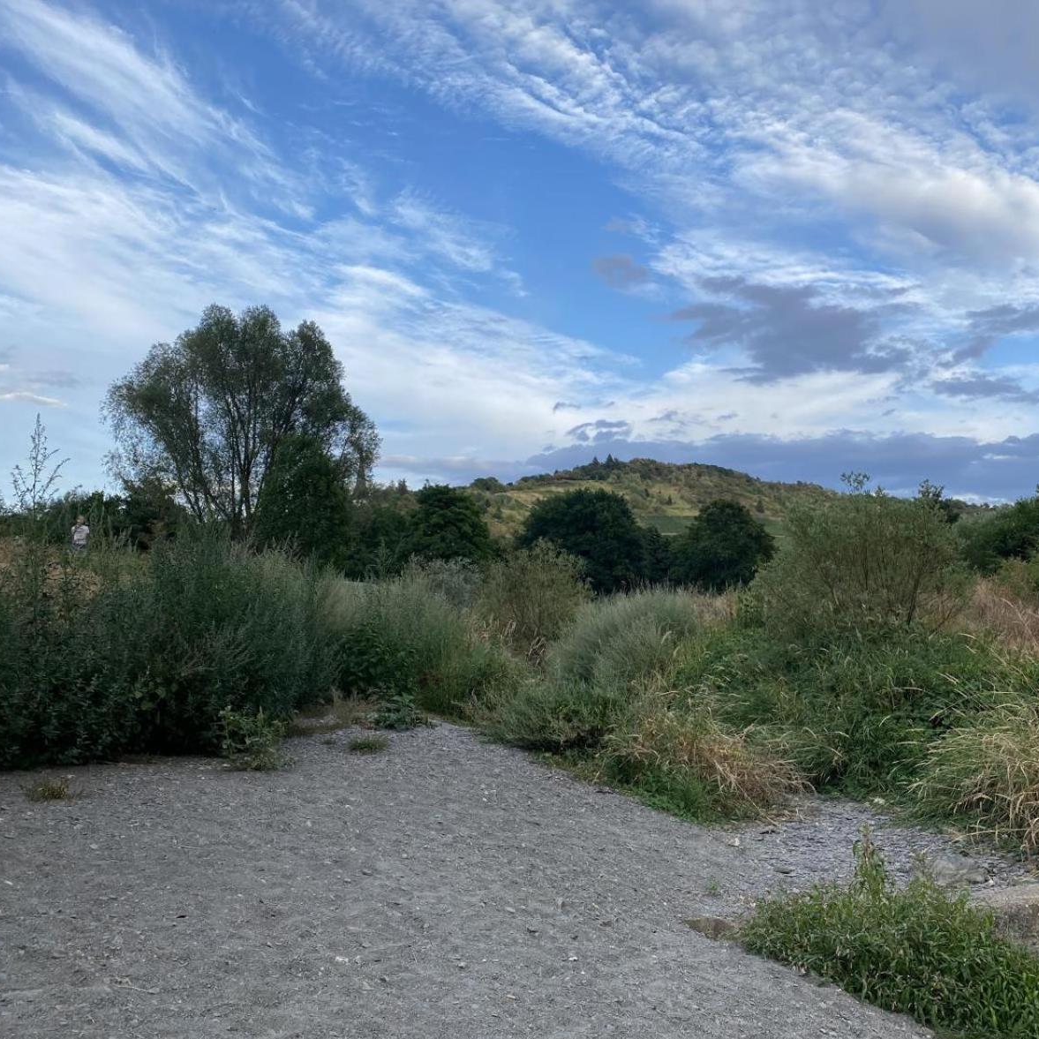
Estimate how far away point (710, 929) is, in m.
5.14
